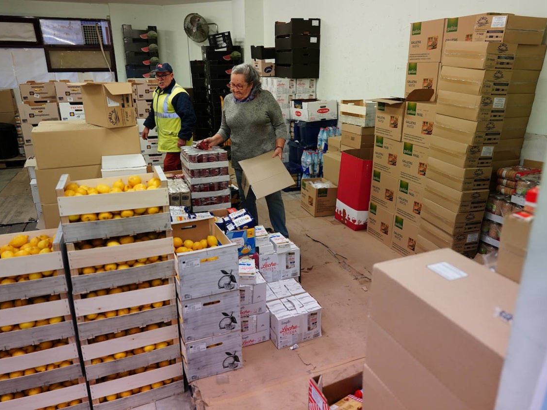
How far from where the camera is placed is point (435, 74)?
10.4 ft

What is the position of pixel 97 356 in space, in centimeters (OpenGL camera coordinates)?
(-87, -75, -191)

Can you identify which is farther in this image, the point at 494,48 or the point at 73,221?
the point at 494,48

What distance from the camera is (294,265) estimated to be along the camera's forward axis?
2.89 meters

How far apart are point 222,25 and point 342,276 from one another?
20.0 feet

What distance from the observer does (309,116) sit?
489cm

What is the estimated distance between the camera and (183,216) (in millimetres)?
2503

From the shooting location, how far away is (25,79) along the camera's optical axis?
7.66 m

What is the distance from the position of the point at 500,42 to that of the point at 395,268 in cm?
223

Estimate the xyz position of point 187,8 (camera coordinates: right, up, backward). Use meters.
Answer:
(-1.73, 3.95, -7.77)

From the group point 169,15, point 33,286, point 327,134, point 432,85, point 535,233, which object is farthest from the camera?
point 169,15

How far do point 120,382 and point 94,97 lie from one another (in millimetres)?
1758

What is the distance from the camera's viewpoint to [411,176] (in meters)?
3.41

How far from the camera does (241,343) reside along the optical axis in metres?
2.18

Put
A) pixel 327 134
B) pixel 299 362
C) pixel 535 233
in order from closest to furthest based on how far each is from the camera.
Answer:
pixel 535 233
pixel 299 362
pixel 327 134

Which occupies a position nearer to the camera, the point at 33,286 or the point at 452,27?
the point at 33,286

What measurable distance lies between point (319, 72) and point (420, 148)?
2.56 metres

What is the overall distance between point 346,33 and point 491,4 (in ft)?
6.52

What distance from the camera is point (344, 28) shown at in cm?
473

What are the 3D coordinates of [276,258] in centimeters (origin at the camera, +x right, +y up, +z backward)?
(2, -39, -278)

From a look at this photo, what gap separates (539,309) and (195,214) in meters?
2.18

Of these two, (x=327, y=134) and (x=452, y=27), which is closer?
(x=452, y=27)

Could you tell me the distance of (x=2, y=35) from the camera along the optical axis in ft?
23.9
